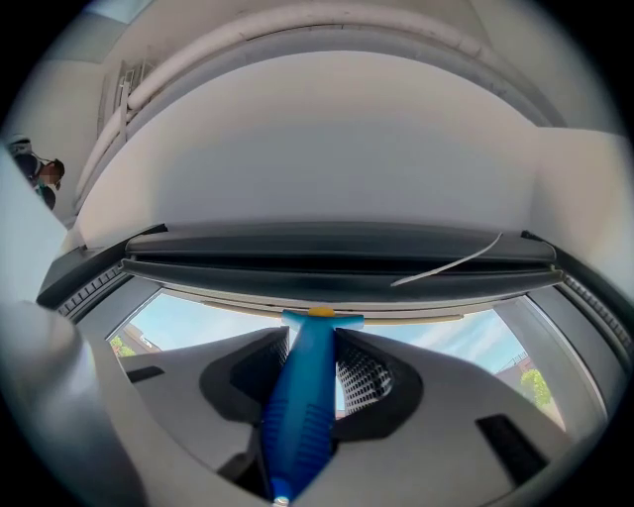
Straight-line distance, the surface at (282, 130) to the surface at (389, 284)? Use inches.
9.0in.
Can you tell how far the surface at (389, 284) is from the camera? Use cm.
10.0cm.
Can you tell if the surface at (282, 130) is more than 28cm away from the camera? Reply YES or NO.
NO.
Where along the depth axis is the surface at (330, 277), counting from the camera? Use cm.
10.6cm.
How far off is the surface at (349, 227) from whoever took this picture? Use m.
0.221m.
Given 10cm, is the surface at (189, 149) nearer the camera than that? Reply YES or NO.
NO.
